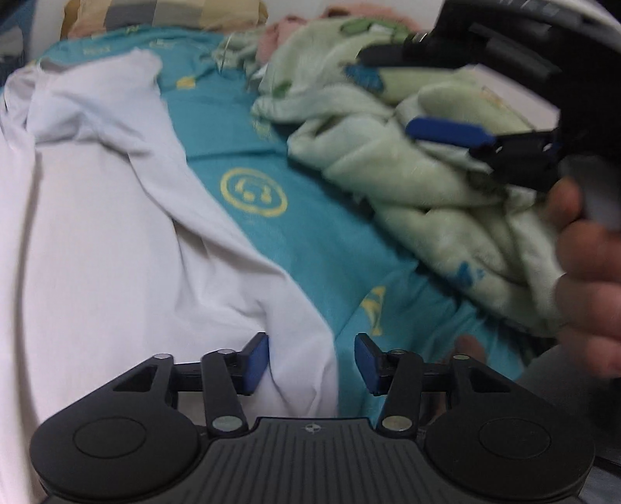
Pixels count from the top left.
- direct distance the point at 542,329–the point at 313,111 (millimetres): 418
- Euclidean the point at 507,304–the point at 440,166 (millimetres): 182
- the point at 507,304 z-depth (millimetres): 289
